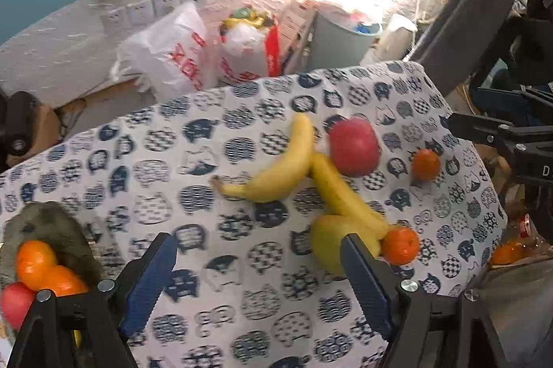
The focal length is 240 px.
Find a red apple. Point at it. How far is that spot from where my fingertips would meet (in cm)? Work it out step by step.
Where the fingertips would meet: pixel (256, 233), depth ≈ 13.1 cm
Red apple: pixel (354, 143), depth ≈ 27.0 cm
Forward = object depth - fingertip depth = 27.0 - 13.1 = 13.9 cm
Right of the fingertips ≈ 11.5 cm
Down from the fingertips ≈ -6.7 cm
Straight-line distance = √(forward² + right² + down²) = √(13.9² + 11.5² + (-6.7)²) = 19.2 cm
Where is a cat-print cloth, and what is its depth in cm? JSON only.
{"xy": [250, 328], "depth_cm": 21.6}
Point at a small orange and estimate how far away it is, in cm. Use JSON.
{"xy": [400, 245], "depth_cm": 23.6}
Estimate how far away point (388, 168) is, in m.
0.326
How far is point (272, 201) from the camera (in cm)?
28.9
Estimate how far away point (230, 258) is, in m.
0.250
